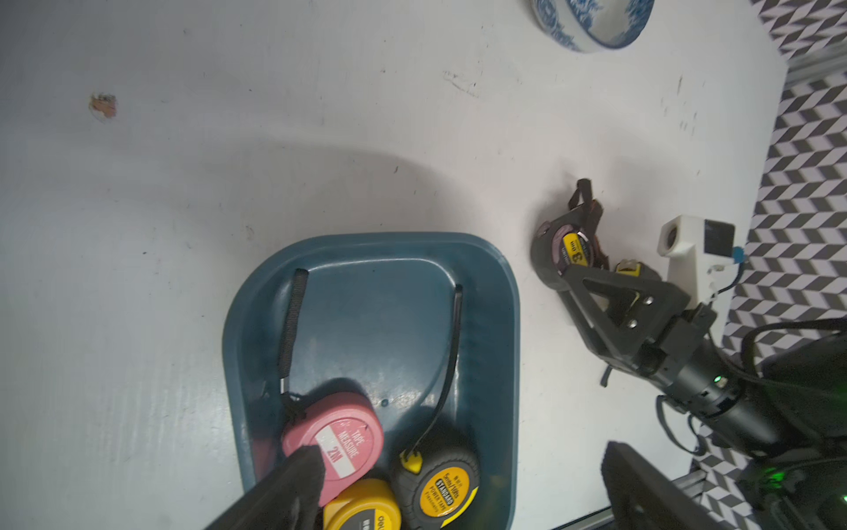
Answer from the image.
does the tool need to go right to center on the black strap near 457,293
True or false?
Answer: True.
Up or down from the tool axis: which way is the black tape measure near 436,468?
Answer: down
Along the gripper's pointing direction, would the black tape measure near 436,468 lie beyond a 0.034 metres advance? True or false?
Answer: True.
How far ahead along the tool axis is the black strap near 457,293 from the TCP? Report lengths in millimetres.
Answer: 149
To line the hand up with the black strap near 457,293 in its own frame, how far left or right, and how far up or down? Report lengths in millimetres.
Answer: right: 13, down: 32
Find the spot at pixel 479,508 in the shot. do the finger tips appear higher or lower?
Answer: Higher.
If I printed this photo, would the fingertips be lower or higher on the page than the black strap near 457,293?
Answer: Lower.
